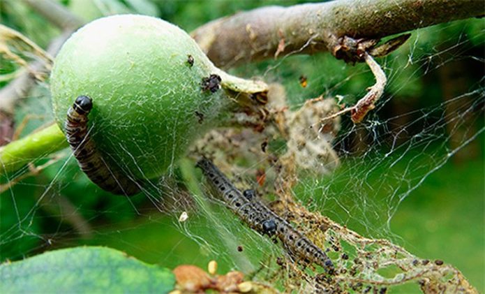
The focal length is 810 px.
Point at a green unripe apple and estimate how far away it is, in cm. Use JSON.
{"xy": [139, 90], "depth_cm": 8.9}
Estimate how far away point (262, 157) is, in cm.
11.7
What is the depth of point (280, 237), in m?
0.091
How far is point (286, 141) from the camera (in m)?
0.114
